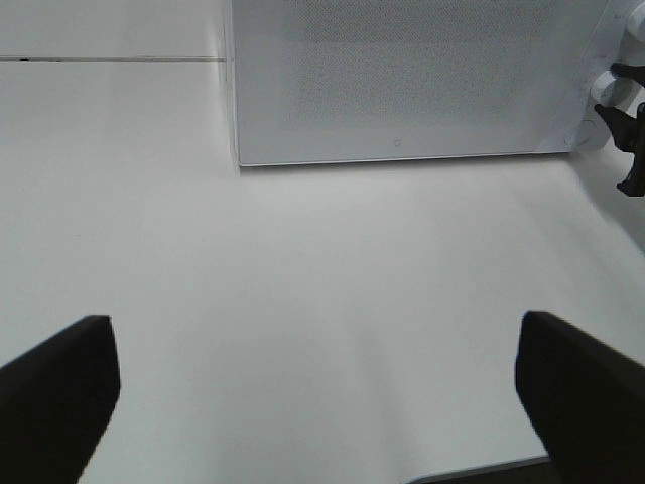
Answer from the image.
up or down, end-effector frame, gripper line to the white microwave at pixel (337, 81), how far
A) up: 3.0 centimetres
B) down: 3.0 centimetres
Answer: A
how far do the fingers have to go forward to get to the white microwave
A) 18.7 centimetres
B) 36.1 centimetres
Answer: B
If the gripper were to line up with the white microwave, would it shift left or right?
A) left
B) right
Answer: B
